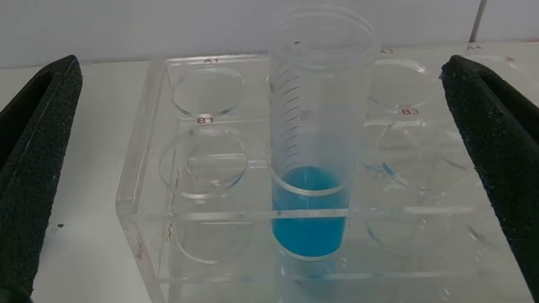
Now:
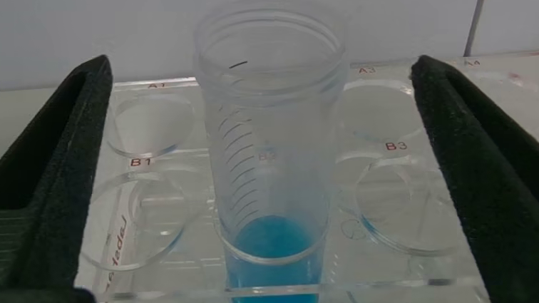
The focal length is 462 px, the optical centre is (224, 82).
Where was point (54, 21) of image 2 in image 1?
[113, 2]
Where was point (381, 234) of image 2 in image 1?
[398, 175]
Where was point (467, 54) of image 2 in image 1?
[471, 40]
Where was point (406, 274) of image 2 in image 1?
[420, 211]
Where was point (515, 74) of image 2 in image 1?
[509, 57]
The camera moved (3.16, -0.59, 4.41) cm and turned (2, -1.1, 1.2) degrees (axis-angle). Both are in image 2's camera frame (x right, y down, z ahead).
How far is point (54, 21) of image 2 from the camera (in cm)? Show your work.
Match in image 1: (113, 2)
Lens distortion: small
Corrected for the turn = (113, 2) rotated by (-2, 1.1, -1.2) degrees = (121, 21)
Disparity in x = 121 − 54 = 67 px
Pixels from centre = 121 − 224 = -103 px
Depth = (focal length × move right − pixels from centre × move ahead) ÷ disparity = (462 × 3.16 − (-103) × 4.41) ÷ 67 = (1459.92 − (-454.23)) ÷ 67 = 1914.15 ÷ 67 = 28.6 cm
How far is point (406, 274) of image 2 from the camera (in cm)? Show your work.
Match in image 1: (420, 211)
Lens distortion: small
Corrected for the turn = (420, 211) rotated by (-2, 1.1, -1.2) degrees = (436, 225)
Disparity in y = 225 − 274 = -49 px
Pixels from centre = 225 − 82 = 143 px
Depth = (focal length × move down − pixels from centre × move ahead) ÷ disparity = (462 × (-0.59) − 143 × 4.41) ÷ (-49) = (-272.58 − 630.63) ÷ (-49) = -903.21 ÷ (-49) = 18.4 cm
